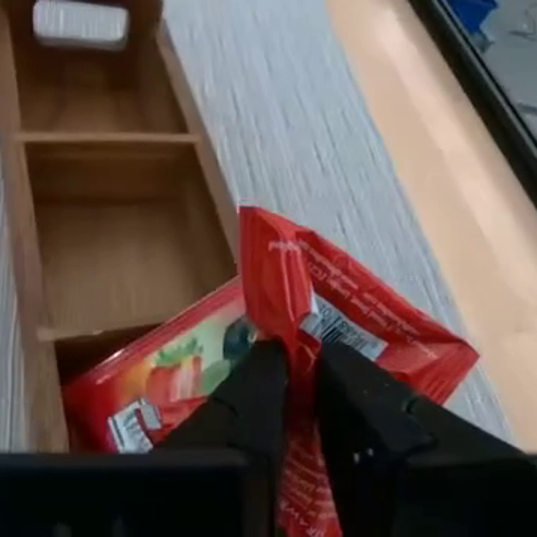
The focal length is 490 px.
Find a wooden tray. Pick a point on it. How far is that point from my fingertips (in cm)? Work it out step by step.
Where the fingertips would meet: at (300, 351), depth ≈ 10.9 cm
Wooden tray: at (120, 209), depth ≈ 22.1 cm
Forward = object depth - fingertip depth = 22.1 - 10.9 = 11.2 cm
Right of the fingertips ≈ -7.1 cm
Down from the fingertips ≈ -4.6 cm
Total distance = sqrt(forward^2 + right^2 + down^2) = sqrt(11.2^2 + (-7.1)^2 + (-4.6)^2) = 14.0 cm
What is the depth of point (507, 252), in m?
0.31
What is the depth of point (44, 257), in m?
0.20
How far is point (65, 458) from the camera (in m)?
0.04
